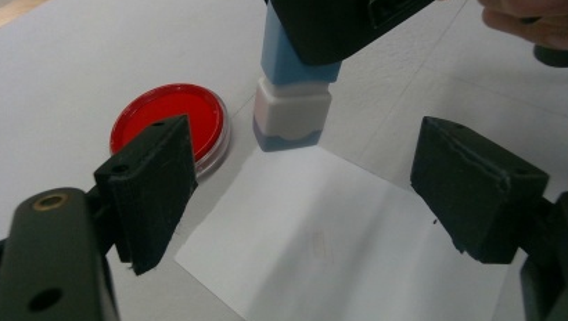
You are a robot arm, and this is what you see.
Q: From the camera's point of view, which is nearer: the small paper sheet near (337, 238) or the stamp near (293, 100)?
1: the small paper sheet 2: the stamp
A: 2: the stamp
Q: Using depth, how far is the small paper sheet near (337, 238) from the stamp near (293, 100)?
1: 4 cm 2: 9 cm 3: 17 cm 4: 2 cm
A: 2: 9 cm
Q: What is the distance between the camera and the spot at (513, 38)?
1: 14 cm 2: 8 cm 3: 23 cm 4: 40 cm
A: 3: 23 cm
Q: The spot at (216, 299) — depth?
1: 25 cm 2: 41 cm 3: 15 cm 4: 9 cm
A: 3: 15 cm
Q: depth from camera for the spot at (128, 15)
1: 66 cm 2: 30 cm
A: 2: 30 cm
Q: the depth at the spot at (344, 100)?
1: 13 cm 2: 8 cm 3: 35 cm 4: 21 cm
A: 4: 21 cm
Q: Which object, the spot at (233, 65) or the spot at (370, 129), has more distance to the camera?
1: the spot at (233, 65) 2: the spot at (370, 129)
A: 1: the spot at (233, 65)
